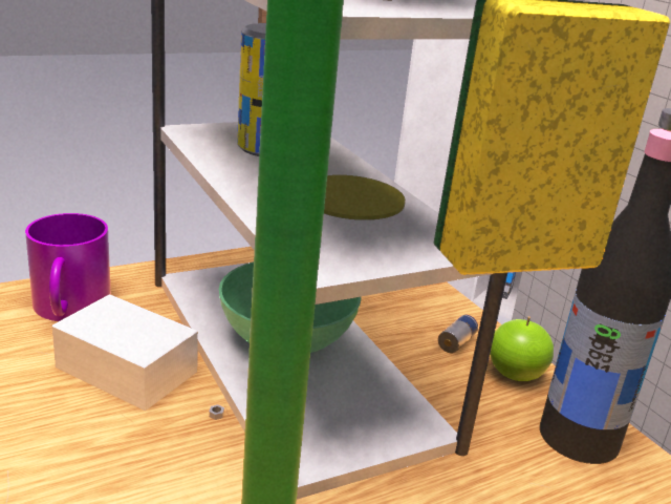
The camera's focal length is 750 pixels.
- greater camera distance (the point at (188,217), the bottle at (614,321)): point at (188,217)
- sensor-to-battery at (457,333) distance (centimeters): 82.4
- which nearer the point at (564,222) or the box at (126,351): point at (564,222)
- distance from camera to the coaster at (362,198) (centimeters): 67.4
